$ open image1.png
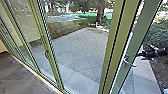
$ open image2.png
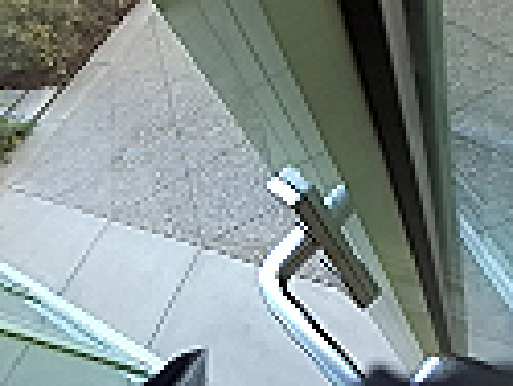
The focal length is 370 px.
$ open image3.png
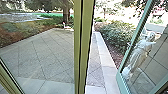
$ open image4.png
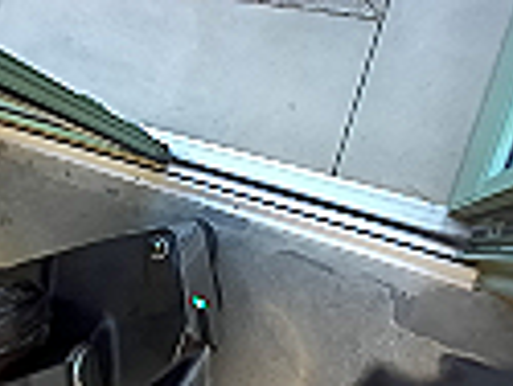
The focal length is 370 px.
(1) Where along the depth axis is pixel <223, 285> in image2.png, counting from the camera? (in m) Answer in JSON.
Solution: {"result_m": 1.41}
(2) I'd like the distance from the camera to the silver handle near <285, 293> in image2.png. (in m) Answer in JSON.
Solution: {"result_m": 0.29}
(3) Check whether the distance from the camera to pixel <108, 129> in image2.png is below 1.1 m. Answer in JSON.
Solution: {"result": false}
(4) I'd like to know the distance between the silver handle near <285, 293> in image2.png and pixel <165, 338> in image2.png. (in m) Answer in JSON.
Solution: {"result_m": 1.21}
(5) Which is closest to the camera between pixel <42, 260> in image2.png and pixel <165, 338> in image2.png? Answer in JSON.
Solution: {"result": "pixel <165, 338> in image2.png"}
